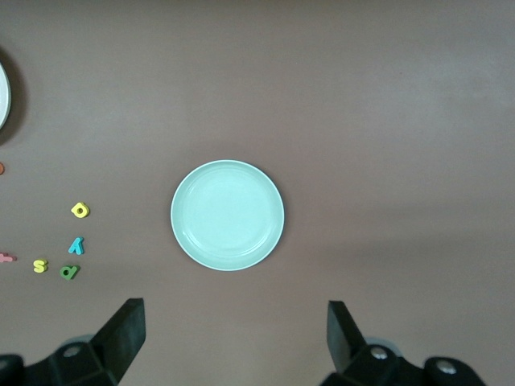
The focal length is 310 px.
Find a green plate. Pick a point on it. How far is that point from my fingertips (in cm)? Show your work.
Where the fingertips would meet: pixel (238, 307), depth ≈ 16.4 cm
Green plate: pixel (228, 215), depth ≈ 56.7 cm
Forward = object depth - fingertip depth = 56.7 - 16.4 = 40.3 cm
Right of the fingertips ≈ -4.6 cm
Down from the fingertips ≈ -2.0 cm
Distance = sqrt(forward^2 + right^2 + down^2) = sqrt(40.3^2 + (-4.6)^2 + (-2.0)^2) = 40.6 cm
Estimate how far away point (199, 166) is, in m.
0.534
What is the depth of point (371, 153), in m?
0.554
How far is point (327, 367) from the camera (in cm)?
61.5
